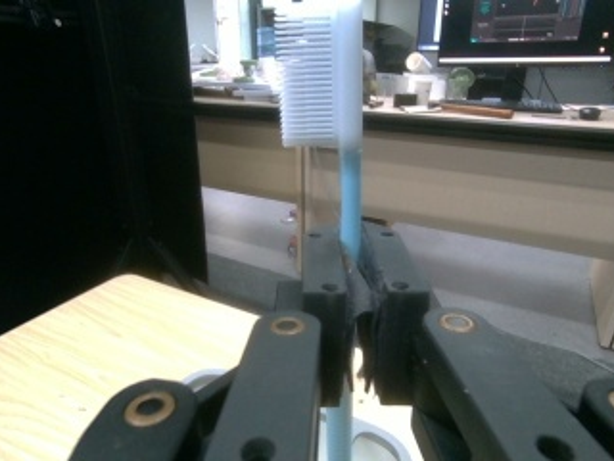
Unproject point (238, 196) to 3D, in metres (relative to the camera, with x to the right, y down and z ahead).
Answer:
(-0.459, -0.227, 2.826)

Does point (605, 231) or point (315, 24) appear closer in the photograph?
point (315, 24)

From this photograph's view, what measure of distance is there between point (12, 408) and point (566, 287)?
1960 millimetres

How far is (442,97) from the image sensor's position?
163.7 centimetres

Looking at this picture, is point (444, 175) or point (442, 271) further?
point (442, 271)

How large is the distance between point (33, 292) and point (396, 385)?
148.1cm

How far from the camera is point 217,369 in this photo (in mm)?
425

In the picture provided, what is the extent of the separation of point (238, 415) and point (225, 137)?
6.000 feet

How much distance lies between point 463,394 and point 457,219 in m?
1.521

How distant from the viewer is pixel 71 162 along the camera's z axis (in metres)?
1.303

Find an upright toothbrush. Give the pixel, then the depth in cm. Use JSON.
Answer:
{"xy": [348, 204], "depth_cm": 10.0}

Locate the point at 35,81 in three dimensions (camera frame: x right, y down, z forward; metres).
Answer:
(-0.761, -0.417, 1.163)

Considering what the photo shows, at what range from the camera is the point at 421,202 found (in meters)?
1.523

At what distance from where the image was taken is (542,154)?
128.7 centimetres

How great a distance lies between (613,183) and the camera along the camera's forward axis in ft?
4.036

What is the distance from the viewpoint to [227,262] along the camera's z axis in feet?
6.569

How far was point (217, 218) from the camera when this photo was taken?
2503 mm
